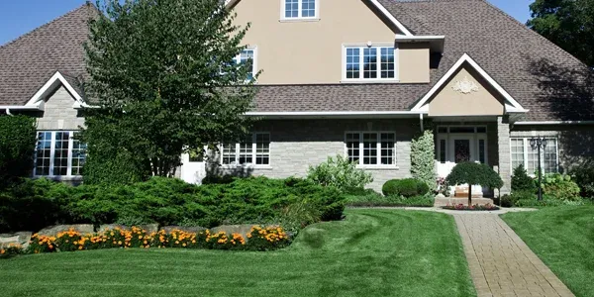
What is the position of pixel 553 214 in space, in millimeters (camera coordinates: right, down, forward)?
(6748, 1729, 14500)

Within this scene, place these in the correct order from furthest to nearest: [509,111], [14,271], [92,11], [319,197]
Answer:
[92,11] > [509,111] > [319,197] > [14,271]

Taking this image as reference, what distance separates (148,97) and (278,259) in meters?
5.78

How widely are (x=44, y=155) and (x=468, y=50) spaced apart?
1813cm

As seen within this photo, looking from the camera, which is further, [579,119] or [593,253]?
[579,119]

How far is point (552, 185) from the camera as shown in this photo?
20281mm

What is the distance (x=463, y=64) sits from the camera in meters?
19.7

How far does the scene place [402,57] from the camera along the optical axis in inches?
873

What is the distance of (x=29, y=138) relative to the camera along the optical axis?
20375 millimetres

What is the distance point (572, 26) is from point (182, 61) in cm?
2209

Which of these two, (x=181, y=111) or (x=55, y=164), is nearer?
(x=181, y=111)

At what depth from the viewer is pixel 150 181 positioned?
13.3 m

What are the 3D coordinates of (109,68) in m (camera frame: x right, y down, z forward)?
(-4.55, -1.93, 13.38)

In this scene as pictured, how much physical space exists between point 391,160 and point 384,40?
4956 millimetres

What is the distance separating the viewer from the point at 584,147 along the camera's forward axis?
2131 centimetres

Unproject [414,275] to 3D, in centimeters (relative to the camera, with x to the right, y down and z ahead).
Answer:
(184, 200, 866)

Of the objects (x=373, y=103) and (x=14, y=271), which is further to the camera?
(x=373, y=103)

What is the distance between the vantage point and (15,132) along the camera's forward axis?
20.1 metres

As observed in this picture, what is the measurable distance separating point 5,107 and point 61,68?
10.1ft

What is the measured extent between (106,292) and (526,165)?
18271 millimetres

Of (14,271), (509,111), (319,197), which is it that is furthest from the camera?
(509,111)

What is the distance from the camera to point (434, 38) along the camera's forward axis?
70.8 ft

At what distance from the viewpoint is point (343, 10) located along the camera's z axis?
22.6 meters
